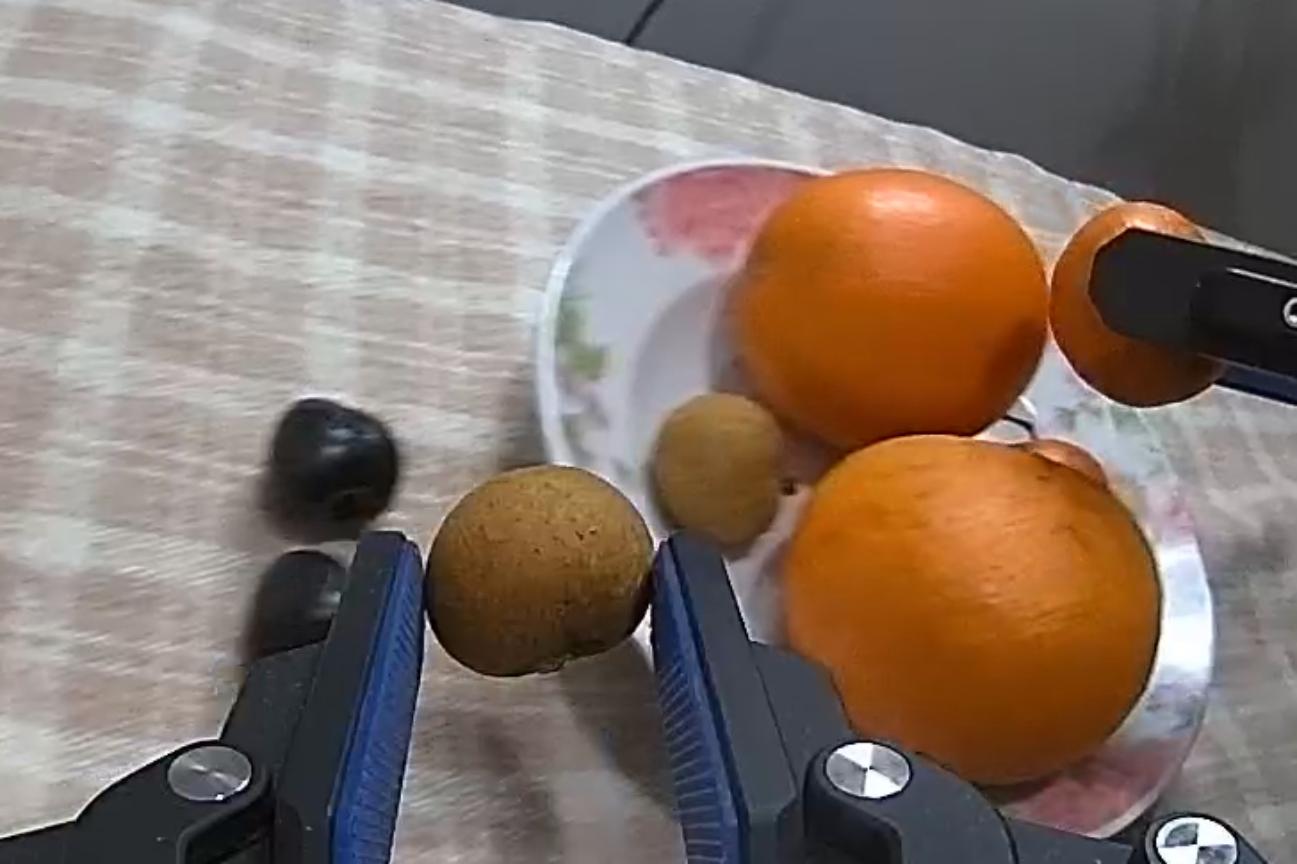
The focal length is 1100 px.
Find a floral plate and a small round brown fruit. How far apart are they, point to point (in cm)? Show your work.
Floral plate: pixel (633, 316), depth ≈ 23.4 cm
Small round brown fruit: pixel (535, 581), depth ≈ 11.8 cm
Gap in the image plane ≈ 3.3 cm
Depth gap = 23.4 - 11.8 = 11.6 cm
Straight-line distance = sqrt(gap in the image plane^2 + depth gap^2) = sqrt(3.3^2 + 11.6^2) = 12.1 cm
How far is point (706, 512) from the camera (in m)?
0.208
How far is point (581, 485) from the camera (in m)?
0.127
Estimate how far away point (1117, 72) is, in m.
0.585
